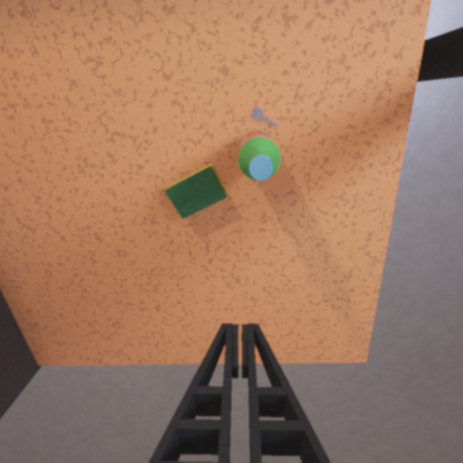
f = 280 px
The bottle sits 320 millimeters from the gripper's fingertips.
